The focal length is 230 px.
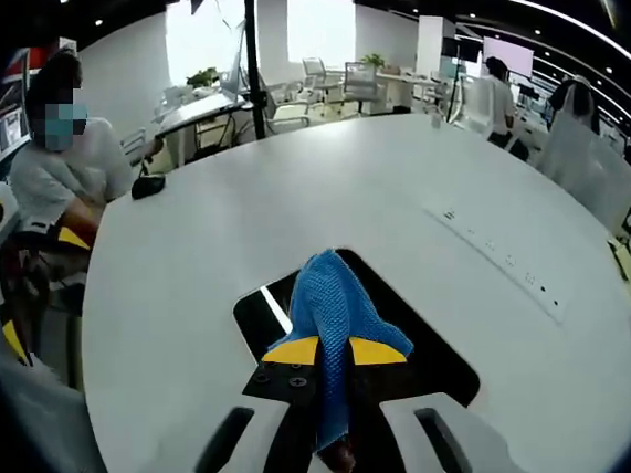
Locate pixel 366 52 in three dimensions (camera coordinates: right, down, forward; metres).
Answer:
(1.155, -4.303, 4.117)

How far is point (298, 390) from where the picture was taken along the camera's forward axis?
0.223ft

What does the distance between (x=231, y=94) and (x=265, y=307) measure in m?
0.667

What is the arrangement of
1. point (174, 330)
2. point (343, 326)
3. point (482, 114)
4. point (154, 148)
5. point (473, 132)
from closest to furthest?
point (343, 326) → point (174, 330) → point (482, 114) → point (473, 132) → point (154, 148)

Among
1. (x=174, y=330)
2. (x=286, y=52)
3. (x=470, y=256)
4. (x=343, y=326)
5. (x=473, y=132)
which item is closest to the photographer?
(x=343, y=326)

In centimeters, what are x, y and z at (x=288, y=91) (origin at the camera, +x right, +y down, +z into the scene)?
(-55.9, -296.0, 408.6)

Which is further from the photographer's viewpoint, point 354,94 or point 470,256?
point 354,94

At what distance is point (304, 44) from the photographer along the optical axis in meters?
3.623

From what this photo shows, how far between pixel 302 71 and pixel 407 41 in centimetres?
316.6

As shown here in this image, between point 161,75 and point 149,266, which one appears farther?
point 161,75

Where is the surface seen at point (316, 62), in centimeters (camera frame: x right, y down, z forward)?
(-0.3, -313.6, 336.2)

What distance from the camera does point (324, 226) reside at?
13.11 inches

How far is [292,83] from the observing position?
399.6cm

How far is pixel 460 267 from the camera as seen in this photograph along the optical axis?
0.264 m

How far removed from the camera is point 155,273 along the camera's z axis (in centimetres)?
27.6

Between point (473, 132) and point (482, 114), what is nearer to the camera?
point (482, 114)

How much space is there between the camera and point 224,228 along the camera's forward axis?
0.338 metres

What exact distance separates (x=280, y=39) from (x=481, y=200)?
5.008 m

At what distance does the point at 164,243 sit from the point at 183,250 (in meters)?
0.050

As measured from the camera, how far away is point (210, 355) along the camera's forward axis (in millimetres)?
199

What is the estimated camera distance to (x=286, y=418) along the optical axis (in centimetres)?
5.3

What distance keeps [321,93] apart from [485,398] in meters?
4.473

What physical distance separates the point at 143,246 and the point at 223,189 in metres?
0.189
